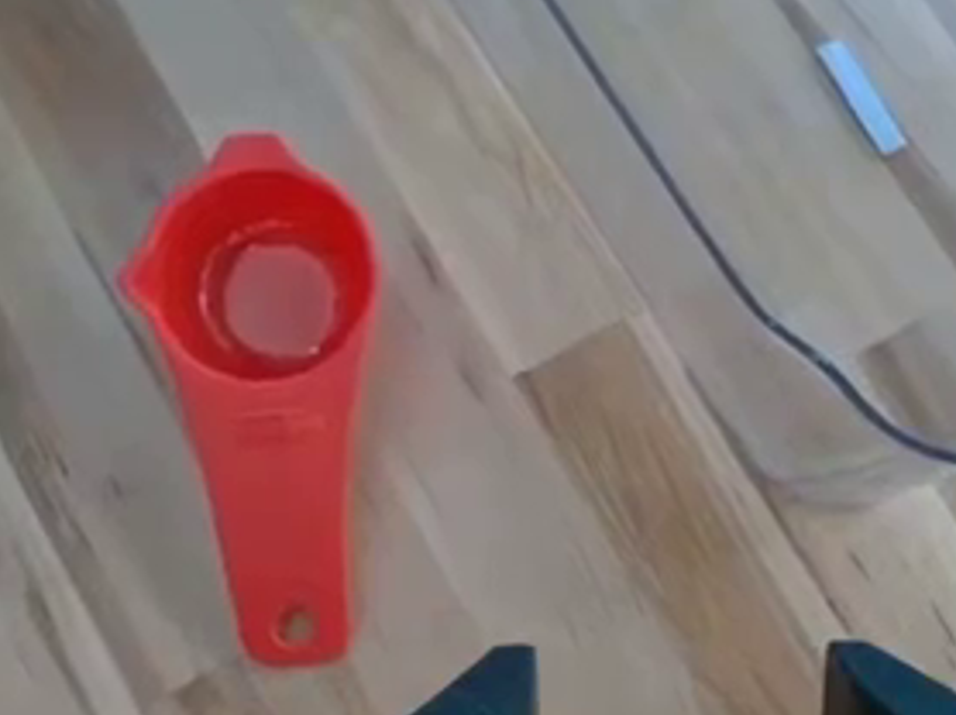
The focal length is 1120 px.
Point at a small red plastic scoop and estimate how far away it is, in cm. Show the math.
Position in the image: (249, 276)
Endpoints: (213, 157), (349, 568)
Size in pixels = √((349 − 213)² + (568 − 157)²) = 433 px
Physical size ≈ 11.4 cm
Distance from the camera = focal length × physical size / size in pixels = 1120 × 11.4 / 433 = 29.5 cm
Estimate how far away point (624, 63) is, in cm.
34.6
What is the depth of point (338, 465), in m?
0.29
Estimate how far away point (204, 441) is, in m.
0.29
